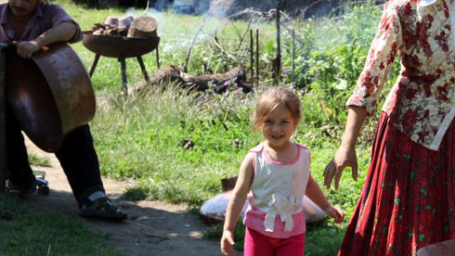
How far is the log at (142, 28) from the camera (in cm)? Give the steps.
Edges: (128, 27), (157, 27)
True span ≈ 31.4 cm
Span in pixels = 157 - 128 = 29 px
Focal length ≈ 900 px
Distance = focal length * true span / span in pixels = 900 * 31.4 / 29 = 974.5 cm
